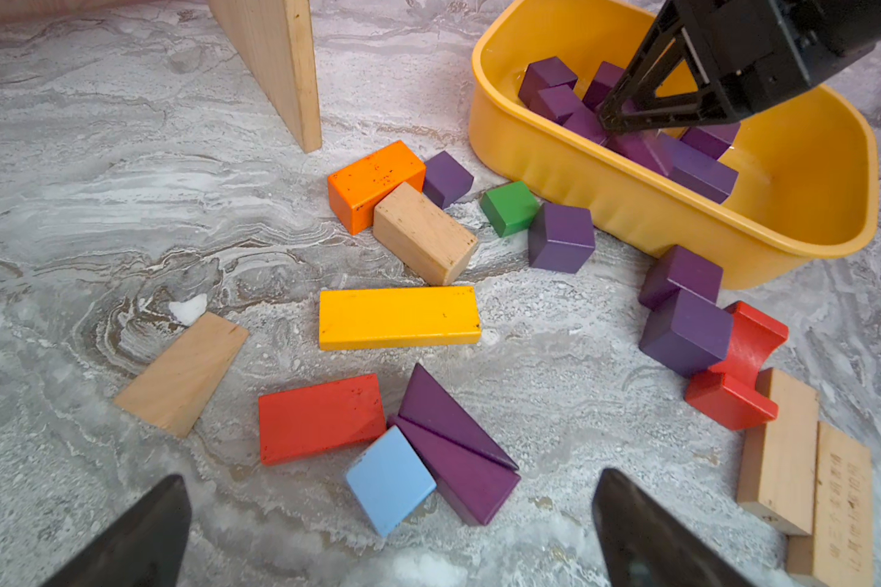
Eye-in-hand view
Input: Forward gap along the approach axis between gripper tips and the purple cube at (563, 226)?
A) 8.4 cm
B) 17.1 cm
C) 34.9 cm
D) 4.1 cm
Output: B
Input: sideways offset the green block at (510, 205) vs gripper
A) 7.8 cm to the left
B) 7.8 cm to the right
Output: B
Input: fingertips—the light blue block at (392, 483) distance?
A) 9.1 cm
B) 19.2 cm
Output: A
Input: Tell me the along-axis distance from the gripper's tips to the red block at (730, 402).
A) 9.6 cm
B) 4.4 cm
Output: A
Input: How close are the fingertips to the yellow-orange storage bin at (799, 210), distance-wise?
A) 101.5 cm
B) 58.8 cm
C) 34.0 cm
D) 175.3 cm
Output: C
Input: Forward distance along the approach axis, fingertips to the green block at (510, 205)?
A) 45.5 cm
B) 19.9 cm
C) 30.1 cm
D) 68.7 cm
Output: B
Input: Right or left: which way to slide the gripper toward the red block at (730, 402)?
A) right
B) left
Output: A
Input: How should I move, left or right, to get my gripper in line with the purple cube at (563, 226)?
A) right
B) left
Output: A
